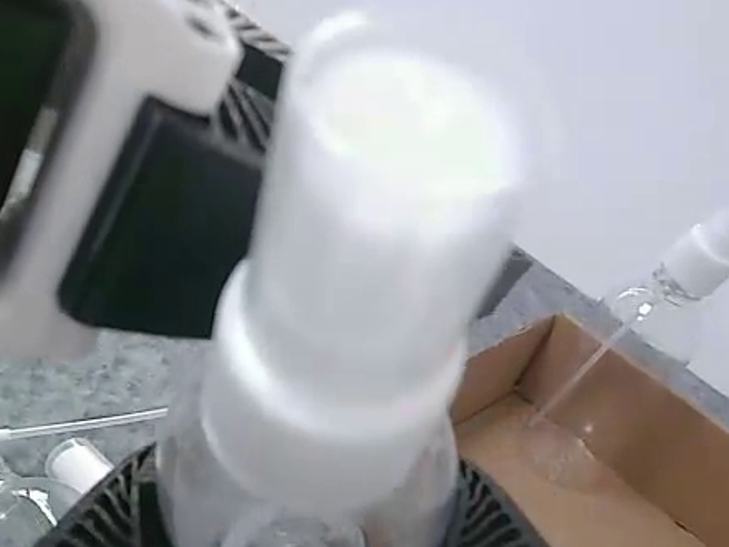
Q: Order the cardboard box at pixel (711, 529) and the surface at (161, 212) by distance to the camera: which is closest? Tell me briefly.
A: The surface at (161, 212) is nearer.
Q: quick check: the surface at (80, 120) or the surface at (685, 219) closer to cam? Tell me briefly.
A: The surface at (80, 120) is the nearer one.
Q: I'd like to know the distance between the cardboard box at pixel (711, 529) and the surface at (43, 315). Roughly is fine. Tell me briefly.
A: 33 centimetres
